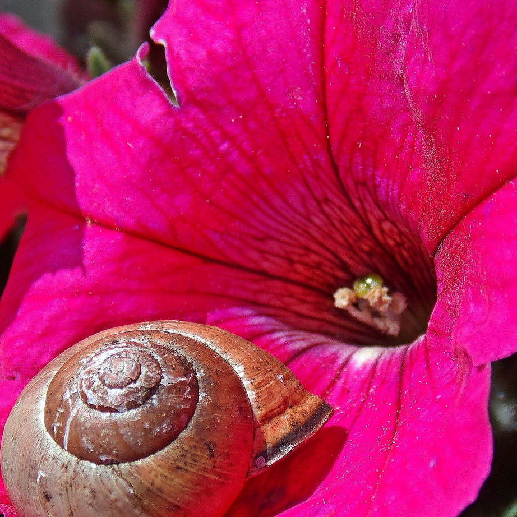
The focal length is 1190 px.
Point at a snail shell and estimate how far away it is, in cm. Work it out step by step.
Pixel: (148, 438)
Endpoints: (8, 493), (296, 379)
Apparent size = sqrt((296 - 8)^2 + (493 - 379)^2) = 310 px
Physical size ≈ 2.0 cm
Distance = focal length * physical size / apparent size = 1190 * 2.0 / 310 = 7.7 cm
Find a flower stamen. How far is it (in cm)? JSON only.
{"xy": [373, 304], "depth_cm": 9.5}
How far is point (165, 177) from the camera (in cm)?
8.9
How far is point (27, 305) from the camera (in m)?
0.09
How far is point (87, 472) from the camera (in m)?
0.07
